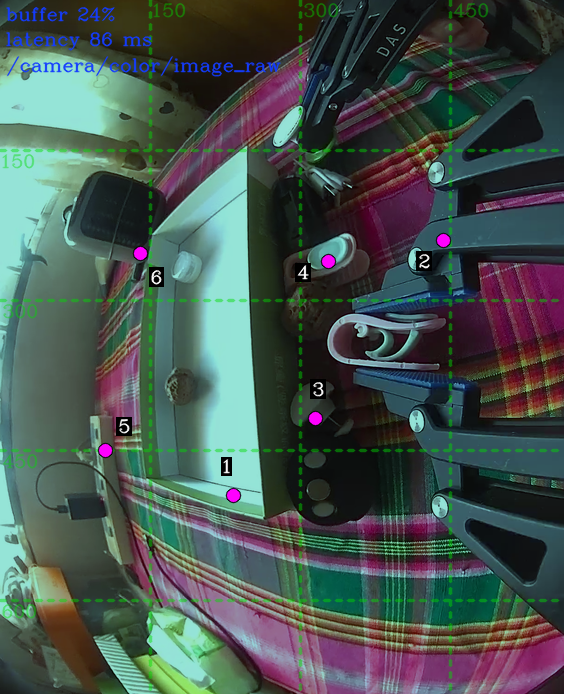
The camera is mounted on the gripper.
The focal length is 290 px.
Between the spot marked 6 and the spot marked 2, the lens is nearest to the spot marked 2.
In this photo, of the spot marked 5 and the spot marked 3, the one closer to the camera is the spot marked 3.
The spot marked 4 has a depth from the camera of 132 mm.
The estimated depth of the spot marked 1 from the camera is 159 mm.
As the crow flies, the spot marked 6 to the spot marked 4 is 302 mm.
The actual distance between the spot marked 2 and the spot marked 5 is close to 469 mm.
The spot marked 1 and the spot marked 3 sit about 81 mm from each other.
